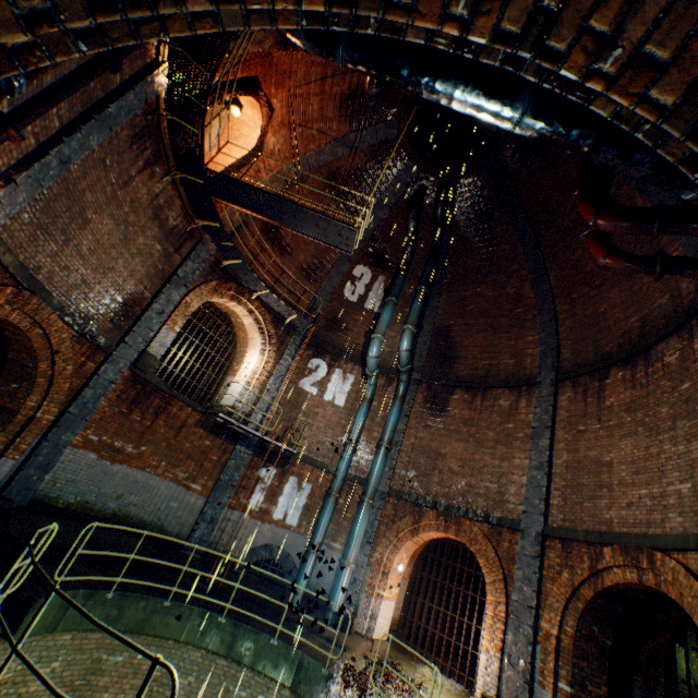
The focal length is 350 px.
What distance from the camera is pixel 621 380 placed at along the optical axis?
9891 mm

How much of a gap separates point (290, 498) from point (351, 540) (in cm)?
278

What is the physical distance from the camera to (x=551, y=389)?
11859 mm

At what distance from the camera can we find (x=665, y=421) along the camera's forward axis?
26.3 ft

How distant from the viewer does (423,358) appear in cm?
1602

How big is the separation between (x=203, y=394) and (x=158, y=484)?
19.3 ft

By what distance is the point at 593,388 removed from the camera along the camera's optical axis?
10672 millimetres

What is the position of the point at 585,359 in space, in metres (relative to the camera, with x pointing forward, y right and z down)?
(11.48, 7.77, 0.34)

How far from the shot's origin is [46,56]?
1168 mm

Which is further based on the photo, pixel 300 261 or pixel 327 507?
pixel 300 261

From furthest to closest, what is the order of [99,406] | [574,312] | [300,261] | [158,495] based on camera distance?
[300,261] → [574,312] → [158,495] → [99,406]

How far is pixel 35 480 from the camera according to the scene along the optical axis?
28.7 ft

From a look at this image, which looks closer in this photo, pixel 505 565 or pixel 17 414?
pixel 17 414

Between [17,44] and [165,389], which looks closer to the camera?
[17,44]

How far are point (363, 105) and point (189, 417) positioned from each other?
43.9 ft

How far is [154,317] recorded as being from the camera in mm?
10992

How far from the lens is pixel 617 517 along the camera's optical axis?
8297 mm

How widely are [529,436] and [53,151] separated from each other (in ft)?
46.3

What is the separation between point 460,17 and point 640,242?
12.6 metres

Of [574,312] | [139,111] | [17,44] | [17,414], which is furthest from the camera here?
[574,312]

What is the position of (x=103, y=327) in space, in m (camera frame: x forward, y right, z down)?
(9.72, -6.85, -0.59)

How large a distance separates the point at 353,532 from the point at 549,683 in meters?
6.35

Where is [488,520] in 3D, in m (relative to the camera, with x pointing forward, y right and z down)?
(11.16, 4.45, 5.49)
